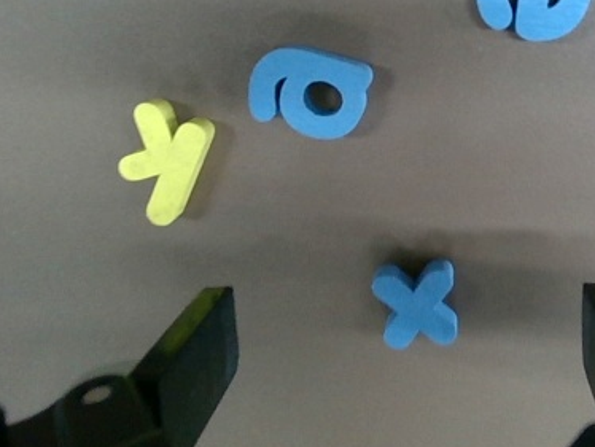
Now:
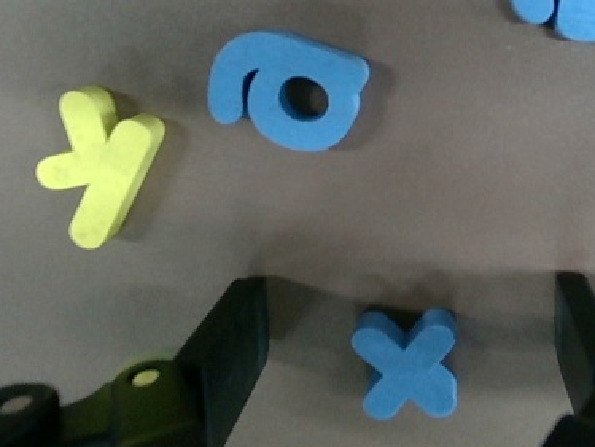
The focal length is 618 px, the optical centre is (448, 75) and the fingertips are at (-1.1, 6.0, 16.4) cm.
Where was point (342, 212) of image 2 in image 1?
[358, 186]
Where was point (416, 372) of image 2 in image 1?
[424, 309]
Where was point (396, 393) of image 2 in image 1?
[409, 327]
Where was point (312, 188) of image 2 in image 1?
[333, 168]
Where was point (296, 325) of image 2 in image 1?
[326, 276]
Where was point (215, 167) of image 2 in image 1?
[256, 156]
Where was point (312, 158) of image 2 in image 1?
[332, 144]
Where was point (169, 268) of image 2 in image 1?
[223, 238]
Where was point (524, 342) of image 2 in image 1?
[509, 282]
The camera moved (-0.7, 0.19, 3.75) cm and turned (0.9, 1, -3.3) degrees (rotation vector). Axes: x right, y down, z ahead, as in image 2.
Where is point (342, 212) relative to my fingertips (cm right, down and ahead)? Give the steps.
In image 1: (358, 186)
Lens distortion: small
Without the rotation = (358, 186) rotated by (-0.9, -1, 3.3) degrees = (340, 191)
Parallax in y = 191 − 212 = -21 px
Pixels from centre = 191 − 75 = 116 px
Depth = (focal length × move down − pixels from centre × move ahead) / parallax = (618 × 0.19 − 116 × 3.75) / (-21) = (117.42 − 435) / (-21) = -317.58 / (-21) = 15.1 cm
Right of the camera = (x − centre x) × depth / focal length = (342 − 448) × 15.1 / 618 = -2.6 cm
Down from the camera = (y − centre y) × depth / focal length = (212 − 75) × 15.1 / 618 = 3.3 cm
Offset = (right, down, depth) − fingertips = (-2.6, 3.3, 15.1) − (-1.1, 6.0, 16.4) = (-1.5, -2.7, -1.3) cm
If I closed now, would that point be between the fingertips? no
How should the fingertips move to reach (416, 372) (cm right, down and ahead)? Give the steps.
In image 1: (424, 309)
Lens distortion: small
Without the rotation = (424, 309) rotated by (-0.9, -1, 3.3) degrees = (399, 318)
Parallax in y = 318 − 372 = -54 px
Pixels from centre = 318 − 75 = 243 px
Depth = (focal length × move down − pixels from centre × move ahead) / parallax = (618 × 0.19 − 243 × 3.75) / (-54) = (117.42 − 911.25) / (-54) = -793.83 / (-54) = 14.7 cm
Right of the camera = (x − centre x) × depth / focal length = (416 − 448) × 14.7 / 618 = -0.8 cm
Down from the camera = (y − centre y) × depth / focal length = (372 − 75) × 14.7 / 618 = 7.1 cm
Offset = (right, down, depth) − fingertips = (-0.8, 7.1, 14.7) − (-1.1, 6.0, 16.4) = (0.3, 1.1, -1.7) cm
If I closed now, would that point be between the fingertips? yes
